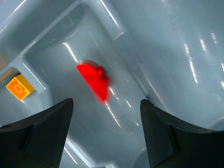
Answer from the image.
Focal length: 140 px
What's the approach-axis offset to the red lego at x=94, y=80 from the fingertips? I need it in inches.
approximately 1.7 in
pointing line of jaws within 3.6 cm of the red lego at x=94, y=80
yes
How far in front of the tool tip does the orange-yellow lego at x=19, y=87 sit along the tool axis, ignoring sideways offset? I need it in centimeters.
approximately 5.0 cm
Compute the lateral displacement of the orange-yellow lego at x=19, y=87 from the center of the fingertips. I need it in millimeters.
left 137 mm
